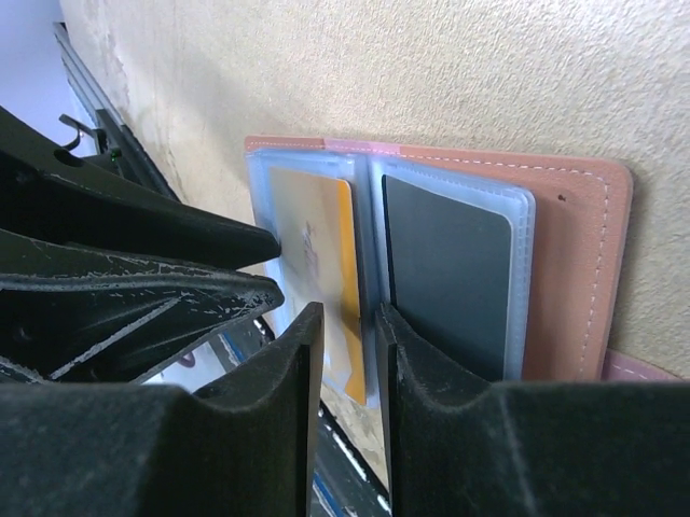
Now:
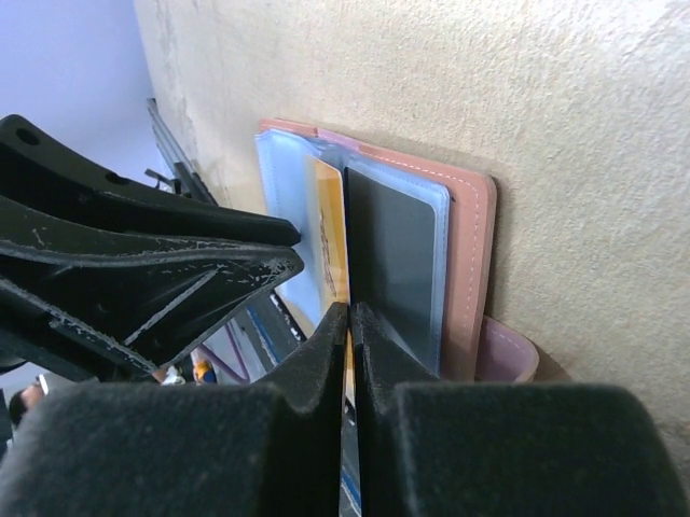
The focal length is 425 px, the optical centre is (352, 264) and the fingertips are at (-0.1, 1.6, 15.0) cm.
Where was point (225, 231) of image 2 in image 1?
[194, 237]
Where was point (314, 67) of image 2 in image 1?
[322, 44]
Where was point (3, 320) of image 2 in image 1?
out of view
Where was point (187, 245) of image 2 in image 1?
[146, 267]
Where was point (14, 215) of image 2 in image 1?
out of view
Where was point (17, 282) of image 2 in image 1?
out of view
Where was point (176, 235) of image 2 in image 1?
[134, 253]
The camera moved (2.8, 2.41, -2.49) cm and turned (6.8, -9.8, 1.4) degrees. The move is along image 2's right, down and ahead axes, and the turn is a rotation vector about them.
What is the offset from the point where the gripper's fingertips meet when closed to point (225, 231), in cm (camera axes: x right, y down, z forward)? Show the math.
In image 1: (194, 237)
Lens distortion: small
Without the rotation = (194, 237) rotated by (-6.8, 9.8, -1.4) degrees = (273, 291)
Shift in y = 291 - 231 = 60 px
Pixels from centre = 291 - 264 = 27 px
Depth = (focal length · move down - pixels from centre · move ahead) / shift = (425 · 2.41 - 27 · (-2.49)) / 60 = (1024.25 - (-67.23)) / 60 = 1091.48 / 60 = 18.2 cm
Right of the camera = (x - centre x) · depth / focal length = (225 - 352) · 18.2 / 425 = -5.4 cm
Down from the camera = (y - centre y) · depth / focal length = (231 - 264) · 18.2 / 425 = -1.4 cm
Offset = (right, down, depth) - fingertips = (-5.4, -1.4, 18.2) - (-0.1, 1.6, 15.0) = (-5.3, -3.0, 3.2) cm
Is that point where the fingertips would close? no
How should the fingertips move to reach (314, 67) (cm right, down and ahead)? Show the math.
In image 1: (322, 44)
Lens distortion: small
Without the rotation = (322, 44) rotated by (-6.8, 9.8, -1.4) degrees = (390, 104)
Shift in x = 390 - 314 = 76 px
Pixels from centre = 390 - 352 = 38 px
Depth = (focal length · move right - pixels from centre · move ahead) / shift = (425 · 2.8 - 38 · (-2.49)) / 76 = (1190 - (-94.62)) / 76 = 1284.62 / 76 = 16.9 cm
Right of the camera = (x - centre x) · depth / focal length = (314 - 352) · 16.9 / 425 = -1.5 cm
Down from the camera = (y - centre y) · depth / focal length = (67 - 264) · 16.9 / 425 = -7.8 cm
Offset = (right, down, depth) - fingertips = (-1.5, -7.8, 16.9) - (-0.1, 1.6, 15.0) = (-1.4, -9.4, 1.9) cm
Is that point where the fingertips would close? no
